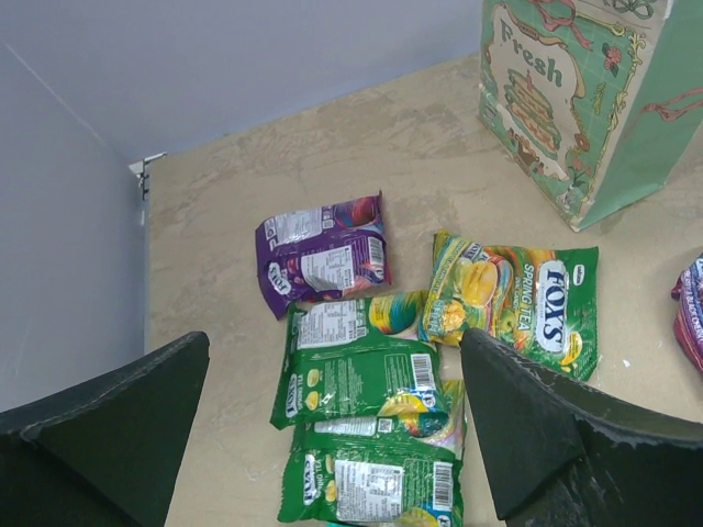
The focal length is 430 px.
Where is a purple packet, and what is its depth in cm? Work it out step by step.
Position in the image: (323, 253)
Endpoints: (257, 271), (385, 242)
Size in pixels = sqrt((385 - 257)^2 + (271 - 242)^2) = 131 px
True size: about 15.2 cm
Distance from the camera = focal length * true size / size in pixels = 430 * 15.2 / 131 = 49.9 cm
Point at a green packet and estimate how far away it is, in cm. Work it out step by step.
Position in the image: (357, 471)
Endpoints: (291, 453), (461, 453)
Size in pixels = 461 - 291 = 170 px
True size: about 15.5 cm
Distance from the camera = focal length * true size / size in pixels = 430 * 15.5 / 170 = 39.2 cm
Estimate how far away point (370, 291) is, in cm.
47.9
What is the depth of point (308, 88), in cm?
62.9
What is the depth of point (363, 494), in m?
0.357
